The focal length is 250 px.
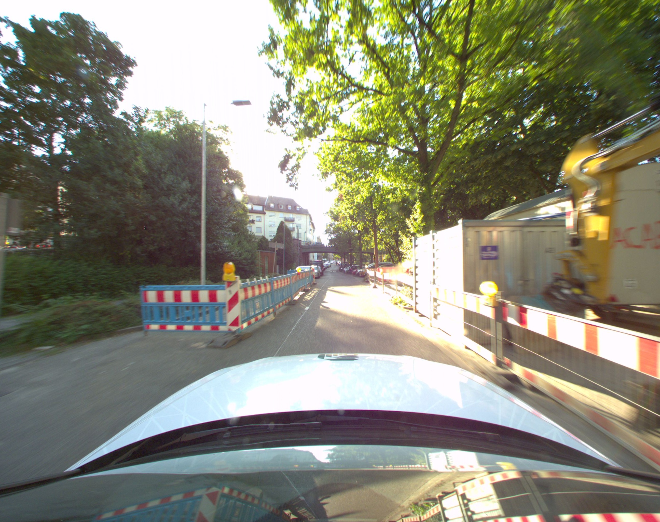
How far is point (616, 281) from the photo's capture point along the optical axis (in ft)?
14.1

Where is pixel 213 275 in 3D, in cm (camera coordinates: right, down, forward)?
(-814, 104, 1656)

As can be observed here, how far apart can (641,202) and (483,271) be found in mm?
2901

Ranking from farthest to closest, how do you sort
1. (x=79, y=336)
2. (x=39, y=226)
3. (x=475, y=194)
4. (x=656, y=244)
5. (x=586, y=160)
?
1. (x=475, y=194)
2. (x=39, y=226)
3. (x=79, y=336)
4. (x=656, y=244)
5. (x=586, y=160)

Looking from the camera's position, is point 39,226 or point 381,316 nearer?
point 381,316

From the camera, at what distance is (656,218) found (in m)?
4.29

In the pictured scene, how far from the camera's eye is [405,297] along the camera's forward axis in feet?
27.9

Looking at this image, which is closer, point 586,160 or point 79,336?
point 586,160

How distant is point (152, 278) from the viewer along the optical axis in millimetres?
11623

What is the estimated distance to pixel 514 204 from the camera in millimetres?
6948

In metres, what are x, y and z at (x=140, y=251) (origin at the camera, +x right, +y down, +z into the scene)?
(-9.98, -0.41, 12.69)

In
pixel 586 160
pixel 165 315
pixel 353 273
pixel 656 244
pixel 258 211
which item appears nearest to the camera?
pixel 586 160

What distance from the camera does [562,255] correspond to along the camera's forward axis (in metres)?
3.55

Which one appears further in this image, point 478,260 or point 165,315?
point 165,315

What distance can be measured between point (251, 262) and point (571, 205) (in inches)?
819

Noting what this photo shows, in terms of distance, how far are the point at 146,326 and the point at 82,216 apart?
7.61 metres

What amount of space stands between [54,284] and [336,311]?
8.74 meters

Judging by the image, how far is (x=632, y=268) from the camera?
4304 millimetres

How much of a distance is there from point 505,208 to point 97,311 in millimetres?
10630

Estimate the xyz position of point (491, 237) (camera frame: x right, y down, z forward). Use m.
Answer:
(2.83, -0.38, 4.45)

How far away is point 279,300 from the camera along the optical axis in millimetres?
7897

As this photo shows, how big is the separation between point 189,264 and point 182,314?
915 cm

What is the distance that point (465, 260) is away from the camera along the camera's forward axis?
4.47 metres
